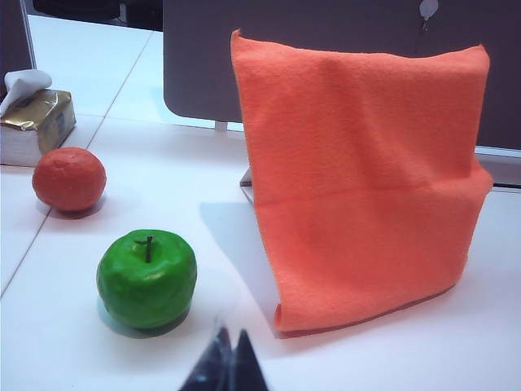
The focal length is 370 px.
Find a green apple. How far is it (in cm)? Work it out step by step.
Pixel: (147, 279)
Opposite edges: (135, 331), (155, 230)
Apparent size = √((155 − 135)² + (331 − 230)²) = 103 px
Physical size ≈ 8.3 cm
Distance from the camera = focal length × physical size / apparent size = 370 × 8.3 / 103 = 29.8 cm
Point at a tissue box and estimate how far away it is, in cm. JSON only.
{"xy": [35, 124], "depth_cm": 47.1}
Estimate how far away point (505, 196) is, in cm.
63.5
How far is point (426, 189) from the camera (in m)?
0.36
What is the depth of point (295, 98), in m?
0.31
